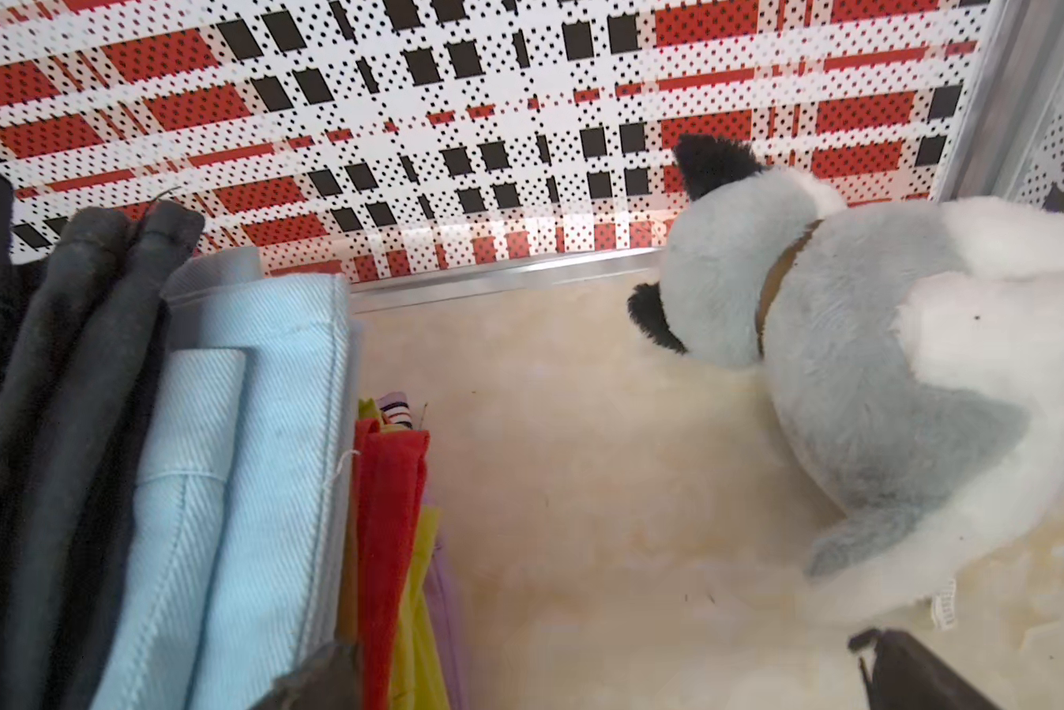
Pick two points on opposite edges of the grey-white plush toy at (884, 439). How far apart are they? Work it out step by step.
Actual size ≈ 17.0 cm
Edges: (853, 623), (926, 203)
Size in the image = √((926 − 853)² + (623 − 203)²) = 426 px
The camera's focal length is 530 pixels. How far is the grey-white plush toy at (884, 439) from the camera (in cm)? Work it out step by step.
Depth = focal length × actual size ÷ size in the image = 530 × 17.0 ÷ 426 = 21.2 cm
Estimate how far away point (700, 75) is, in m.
0.373
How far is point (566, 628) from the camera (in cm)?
25.6
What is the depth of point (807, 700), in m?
0.226
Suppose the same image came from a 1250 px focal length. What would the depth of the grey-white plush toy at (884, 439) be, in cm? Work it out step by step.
Depth = focal length × actual size ÷ size in the image = 1250 × 17.0 ÷ 426 = 49.9 cm
